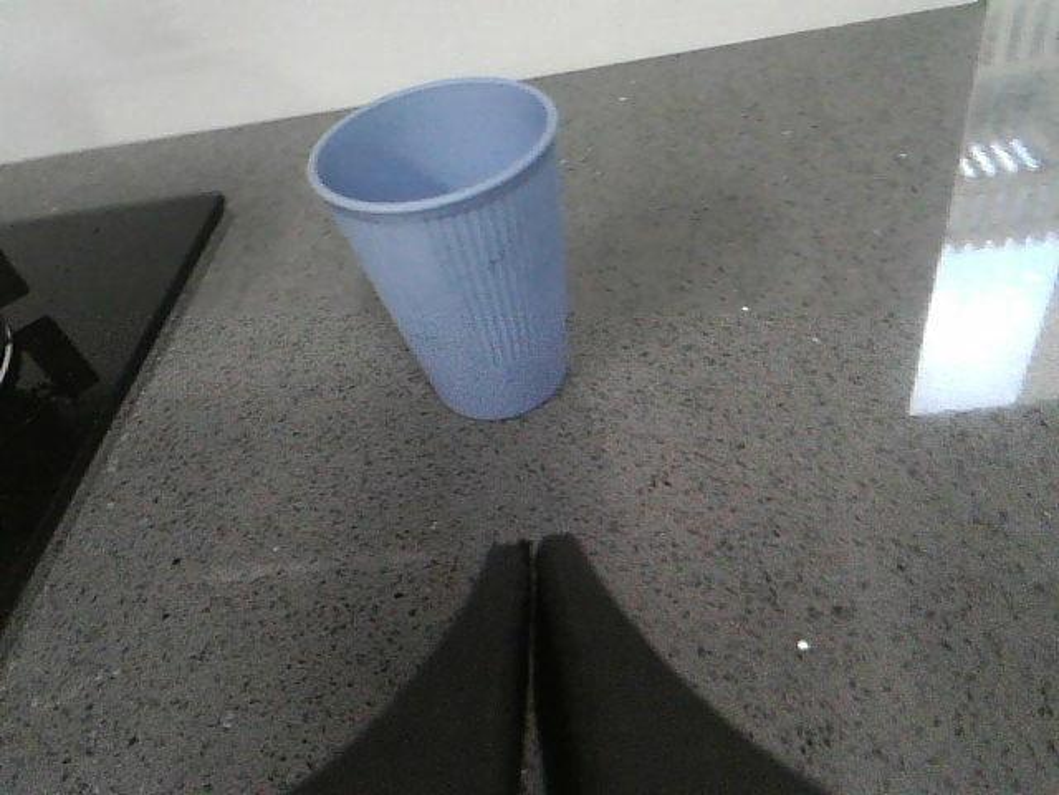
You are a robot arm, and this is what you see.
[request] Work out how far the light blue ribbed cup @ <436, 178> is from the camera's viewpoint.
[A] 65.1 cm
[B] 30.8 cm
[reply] [B]
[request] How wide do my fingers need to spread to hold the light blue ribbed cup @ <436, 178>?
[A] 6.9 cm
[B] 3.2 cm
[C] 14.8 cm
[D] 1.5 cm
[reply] [A]
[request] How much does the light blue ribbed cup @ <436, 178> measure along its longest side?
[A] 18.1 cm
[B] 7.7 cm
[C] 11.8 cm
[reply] [C]
